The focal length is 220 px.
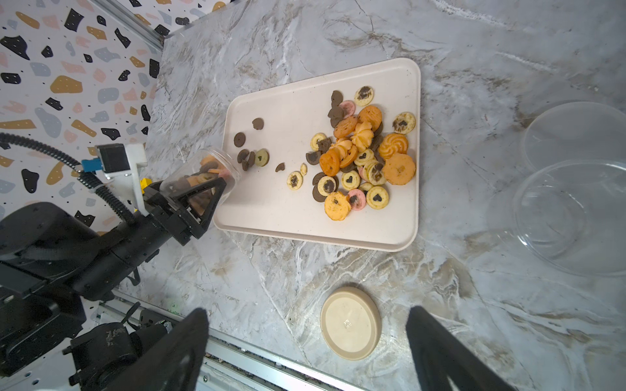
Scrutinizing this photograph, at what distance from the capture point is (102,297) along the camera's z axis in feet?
0.934

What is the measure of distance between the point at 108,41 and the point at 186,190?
0.655 m

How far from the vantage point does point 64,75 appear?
1.805ft

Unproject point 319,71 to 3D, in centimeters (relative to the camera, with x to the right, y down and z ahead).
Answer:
(2.0, -21.2, 40.7)

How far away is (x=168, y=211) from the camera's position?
0.300 m

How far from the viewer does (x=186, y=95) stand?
58.6 cm

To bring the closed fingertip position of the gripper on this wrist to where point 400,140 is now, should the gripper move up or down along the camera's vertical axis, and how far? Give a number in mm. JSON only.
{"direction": "up", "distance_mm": 120}

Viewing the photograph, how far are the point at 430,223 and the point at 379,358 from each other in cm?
18.1

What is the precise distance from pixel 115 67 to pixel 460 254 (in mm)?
933

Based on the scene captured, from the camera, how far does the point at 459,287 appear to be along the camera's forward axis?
0.864 feet

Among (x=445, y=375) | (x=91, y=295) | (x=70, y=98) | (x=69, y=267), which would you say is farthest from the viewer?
(x=70, y=98)

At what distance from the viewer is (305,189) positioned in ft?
1.228

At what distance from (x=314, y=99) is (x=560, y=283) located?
39.1 centimetres

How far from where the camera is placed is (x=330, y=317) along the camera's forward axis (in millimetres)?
306

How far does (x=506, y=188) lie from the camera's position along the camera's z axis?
0.259 meters

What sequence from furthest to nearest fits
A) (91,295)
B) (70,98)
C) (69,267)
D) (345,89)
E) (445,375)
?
1. (70,98)
2. (345,89)
3. (91,295)
4. (69,267)
5. (445,375)

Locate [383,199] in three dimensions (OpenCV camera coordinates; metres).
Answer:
(0.105, 0.007, 0.306)

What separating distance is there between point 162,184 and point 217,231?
0.155 metres

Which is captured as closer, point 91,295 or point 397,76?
point 91,295

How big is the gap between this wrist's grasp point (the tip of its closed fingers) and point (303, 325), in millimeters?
284

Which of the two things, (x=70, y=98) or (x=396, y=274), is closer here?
(x=396, y=274)

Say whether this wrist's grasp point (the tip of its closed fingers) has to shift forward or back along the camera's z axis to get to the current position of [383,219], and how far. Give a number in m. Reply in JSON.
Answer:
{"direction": "forward", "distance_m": 0.216}

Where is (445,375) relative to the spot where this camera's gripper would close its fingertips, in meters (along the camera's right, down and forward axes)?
(0.044, 0.004, -0.024)

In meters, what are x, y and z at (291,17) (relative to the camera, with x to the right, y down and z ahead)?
(-0.036, -0.347, 0.461)

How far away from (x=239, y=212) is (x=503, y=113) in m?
0.432

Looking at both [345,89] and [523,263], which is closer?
[523,263]

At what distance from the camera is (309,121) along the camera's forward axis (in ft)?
1.292
